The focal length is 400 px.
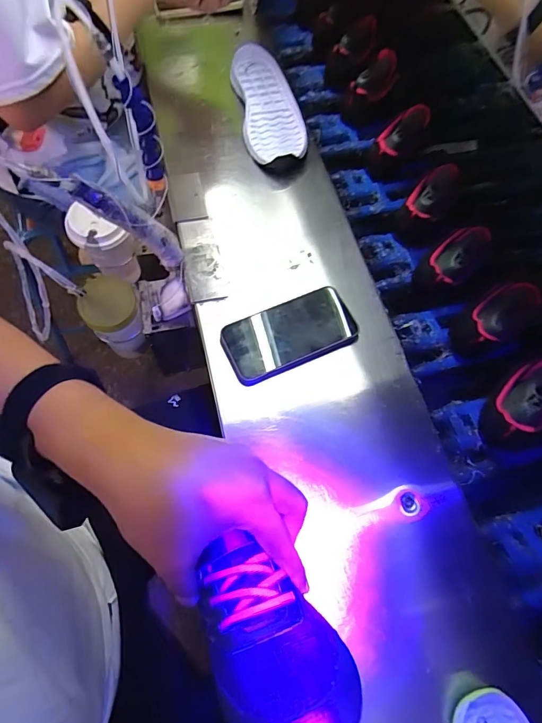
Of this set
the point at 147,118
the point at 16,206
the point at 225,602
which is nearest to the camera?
the point at 225,602

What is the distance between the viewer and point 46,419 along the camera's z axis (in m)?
0.249

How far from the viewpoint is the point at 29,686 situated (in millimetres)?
262

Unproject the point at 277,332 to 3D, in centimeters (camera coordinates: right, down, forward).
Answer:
(0.8, -3.6, 49.6)

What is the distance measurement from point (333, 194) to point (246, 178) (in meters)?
0.135

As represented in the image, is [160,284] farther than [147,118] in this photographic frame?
Yes

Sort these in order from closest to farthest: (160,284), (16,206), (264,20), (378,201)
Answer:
(160,284) < (378,201) < (16,206) < (264,20)

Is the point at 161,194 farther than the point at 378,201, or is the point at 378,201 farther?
the point at 378,201

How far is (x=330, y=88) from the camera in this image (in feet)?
2.558

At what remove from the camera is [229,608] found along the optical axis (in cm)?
23.6

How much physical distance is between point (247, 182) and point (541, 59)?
573 millimetres

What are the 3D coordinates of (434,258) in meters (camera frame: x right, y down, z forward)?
(0.230, -0.144, 0.566)

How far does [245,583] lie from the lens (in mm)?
243

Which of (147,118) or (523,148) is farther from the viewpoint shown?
(523,148)

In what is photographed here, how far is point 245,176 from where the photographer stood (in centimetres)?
61.5

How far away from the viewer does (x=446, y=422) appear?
1.699ft

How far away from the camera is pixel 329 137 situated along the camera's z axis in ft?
2.388

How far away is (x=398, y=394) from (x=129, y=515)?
0.369m

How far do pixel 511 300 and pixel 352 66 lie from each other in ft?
1.834

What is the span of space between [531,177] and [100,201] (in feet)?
2.403

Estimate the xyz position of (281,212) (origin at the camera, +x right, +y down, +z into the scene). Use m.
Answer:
(0.016, -0.218, 0.592)

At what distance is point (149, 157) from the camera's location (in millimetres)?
558

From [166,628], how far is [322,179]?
674mm
